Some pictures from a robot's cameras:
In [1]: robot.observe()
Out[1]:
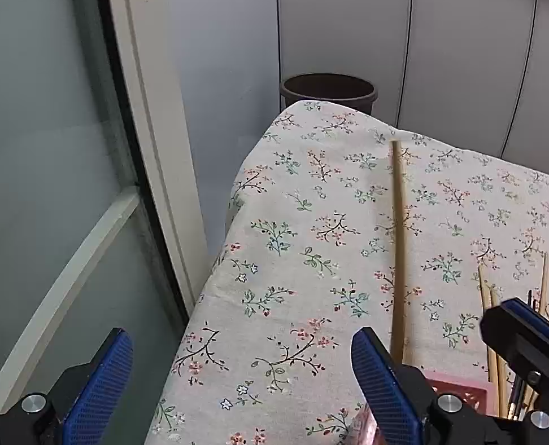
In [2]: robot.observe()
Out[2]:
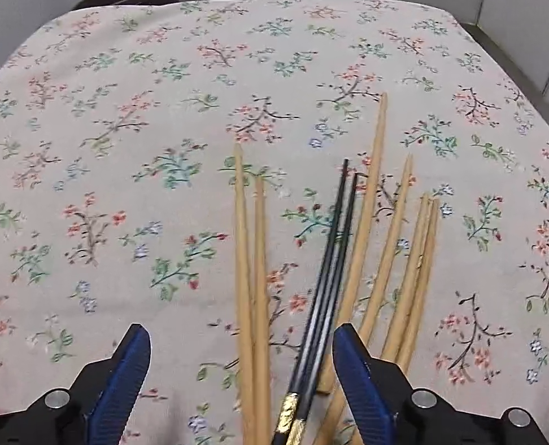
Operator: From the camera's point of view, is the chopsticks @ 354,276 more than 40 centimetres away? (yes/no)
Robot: No
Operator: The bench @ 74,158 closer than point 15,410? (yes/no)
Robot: No
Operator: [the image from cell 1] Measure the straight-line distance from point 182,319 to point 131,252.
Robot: Estimated: 13.2 centimetres.
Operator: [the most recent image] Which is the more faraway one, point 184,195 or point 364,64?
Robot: Point 364,64 is further away.
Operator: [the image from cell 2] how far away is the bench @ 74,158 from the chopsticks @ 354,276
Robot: Approximately 23.7 centimetres.
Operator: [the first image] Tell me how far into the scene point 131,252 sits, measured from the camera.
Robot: Depth: 25.9 centimetres.
